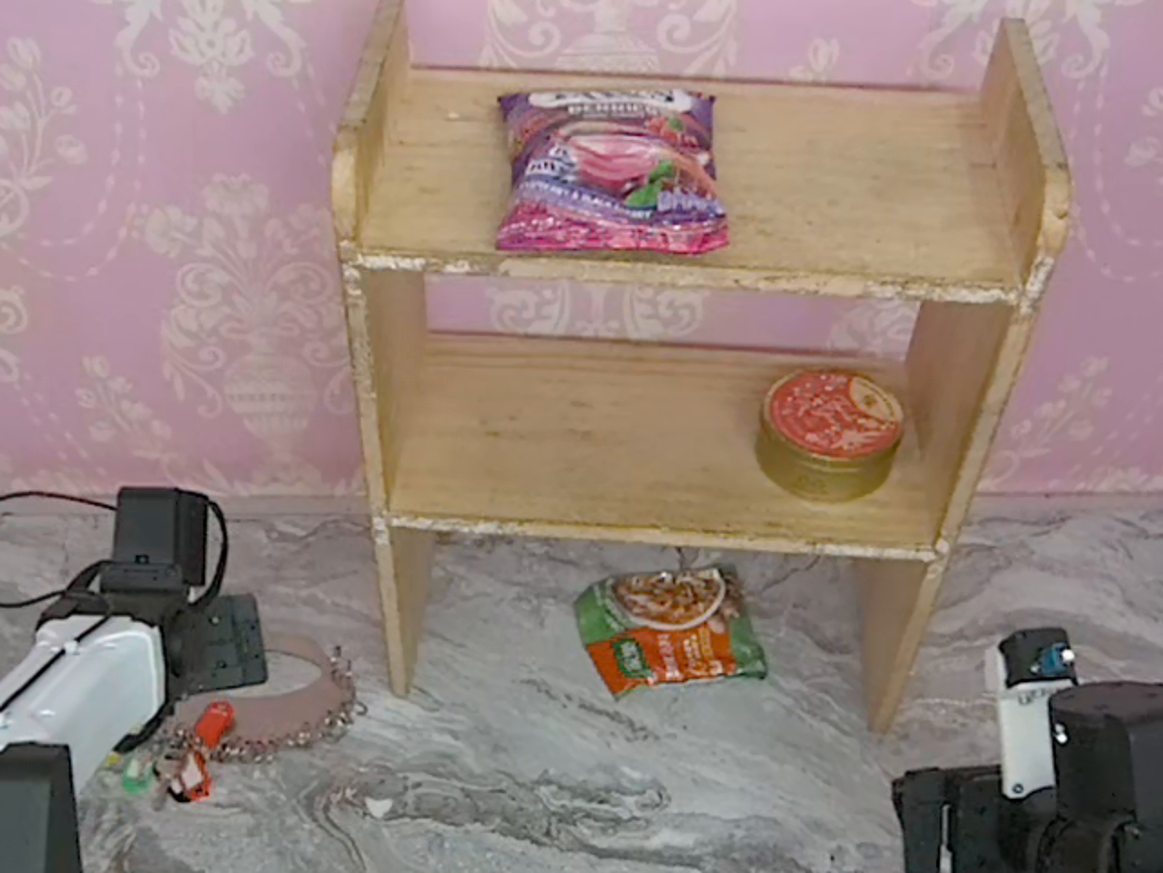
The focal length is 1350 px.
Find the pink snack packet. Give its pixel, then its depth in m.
(606, 171), 0.769 m
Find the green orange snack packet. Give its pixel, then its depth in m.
(641, 627), 1.128 m
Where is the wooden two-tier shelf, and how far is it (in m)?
(906, 235), 0.781 m
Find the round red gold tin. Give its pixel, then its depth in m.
(822, 436), 0.929 m
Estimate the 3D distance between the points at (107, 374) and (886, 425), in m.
0.659
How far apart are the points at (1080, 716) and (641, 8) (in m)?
0.571
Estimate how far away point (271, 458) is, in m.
1.244
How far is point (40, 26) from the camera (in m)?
0.938
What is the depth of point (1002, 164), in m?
0.816
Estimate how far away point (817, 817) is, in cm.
102.0
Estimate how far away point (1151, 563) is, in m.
1.204
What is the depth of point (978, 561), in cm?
120.1
